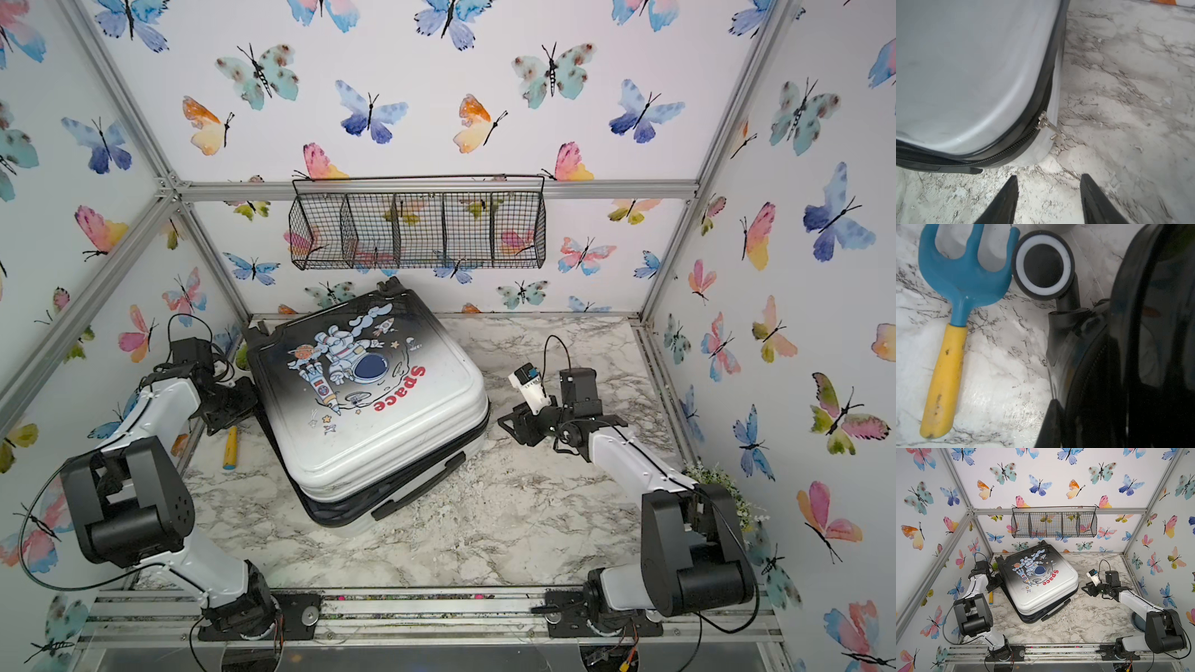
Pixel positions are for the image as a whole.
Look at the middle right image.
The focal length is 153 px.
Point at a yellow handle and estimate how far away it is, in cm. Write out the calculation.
Pixel: (944, 382)
Edges: (933, 438), (958, 326)
Apparent size = √((958 - 933)² + (438 - 326)²) = 115 px
Physical size ≈ 9.8 cm
Depth = focal length × physical size / apparent size = 153 × 9.8 / 115 = 13.0 cm
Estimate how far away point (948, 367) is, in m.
0.139
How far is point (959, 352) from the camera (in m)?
0.142
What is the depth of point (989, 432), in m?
0.177
